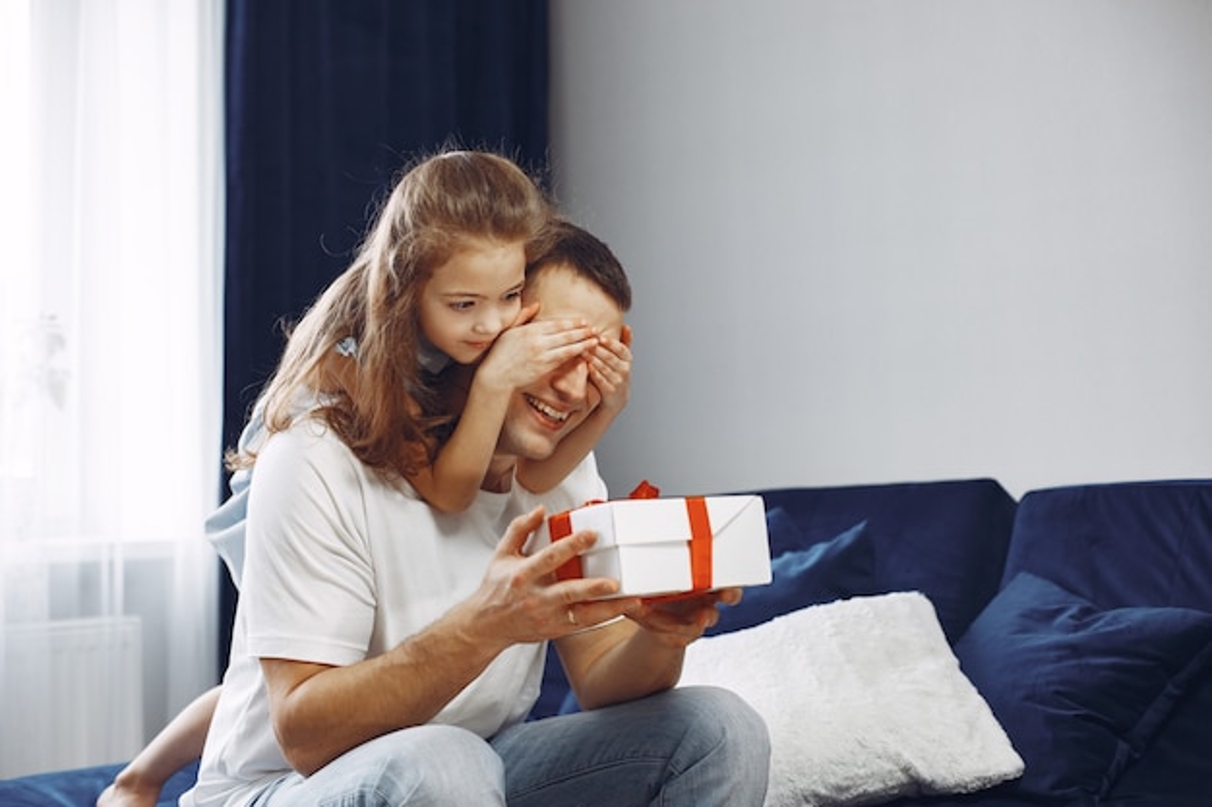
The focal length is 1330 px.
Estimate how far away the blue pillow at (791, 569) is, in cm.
220.7
